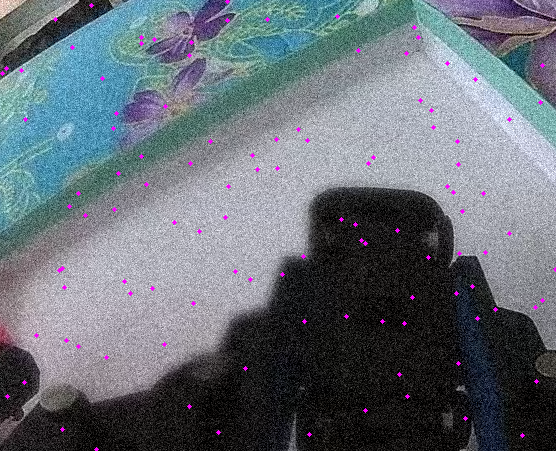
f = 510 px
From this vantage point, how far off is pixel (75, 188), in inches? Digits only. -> 9.2
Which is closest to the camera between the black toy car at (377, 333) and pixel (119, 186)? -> black toy car at (377, 333)
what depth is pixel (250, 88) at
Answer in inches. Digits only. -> 8.7
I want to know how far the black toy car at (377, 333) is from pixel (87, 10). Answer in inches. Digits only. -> 50.1
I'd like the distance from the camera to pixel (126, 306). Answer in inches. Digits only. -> 8.6
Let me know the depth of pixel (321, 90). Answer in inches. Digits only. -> 9.0
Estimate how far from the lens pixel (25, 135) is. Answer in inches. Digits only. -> 13.3
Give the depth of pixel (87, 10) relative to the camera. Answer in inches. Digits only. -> 44.6
